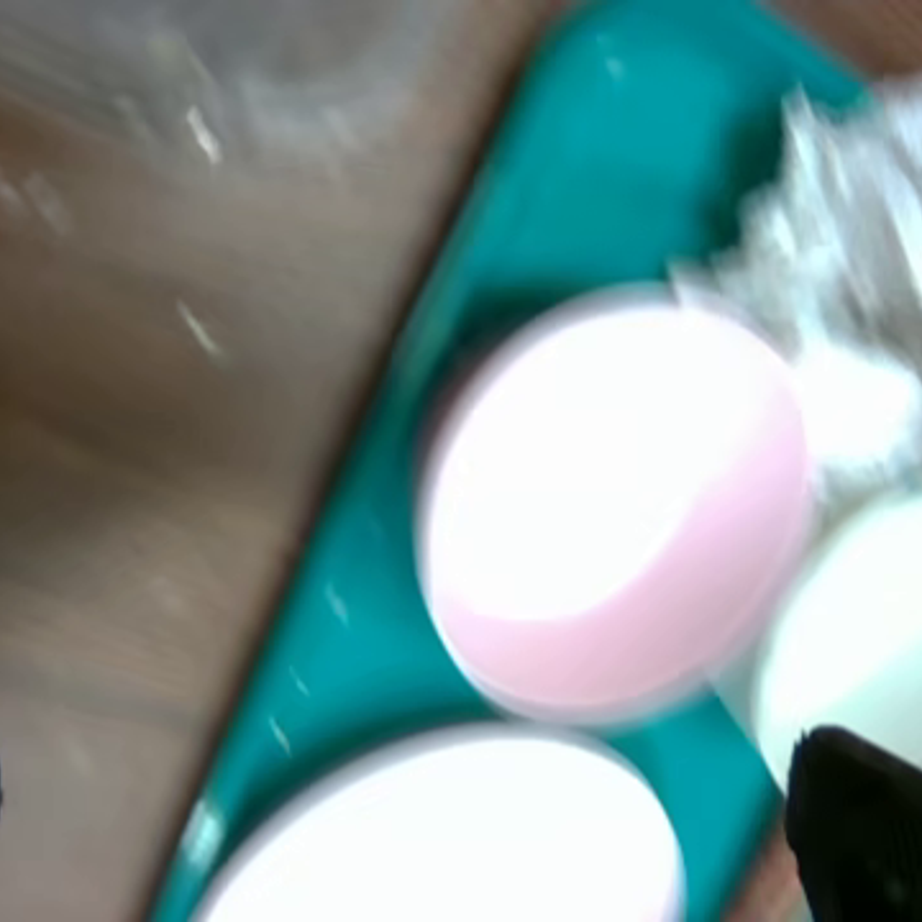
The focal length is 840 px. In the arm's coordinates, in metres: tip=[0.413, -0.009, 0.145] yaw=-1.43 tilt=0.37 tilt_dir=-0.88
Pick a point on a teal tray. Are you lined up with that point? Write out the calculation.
Teal tray: at (633, 152)
Spot straight below the gripper: (221, 447)
Offset right in the image ≈ 0.120 m
Offset up in the image ≈ 0.082 m
Image right, in the arm's axes = (cos(yaw), sin(yaw)) = (cos(-1.43), sin(-1.43)) = (0.140, -0.990)
Image up, in the arm's axes = (-sin(yaw), cos(yaw)) = (0.990, 0.140)
Move = offset right * image right + offset up * image up = 0.120 * (0.140, -0.990) + 0.082 * (0.990, 0.140) = (0.098, -0.107) m
Goal = tip + move = (0.413, -0.009) + (0.098, -0.107) = (0.511, -0.116) m
Length of the move = sqrt(0.098^2 + (-0.107)^2) = 0.145 m
Lined up (within 0.02 m)? 0.145 >= 0.02, so no
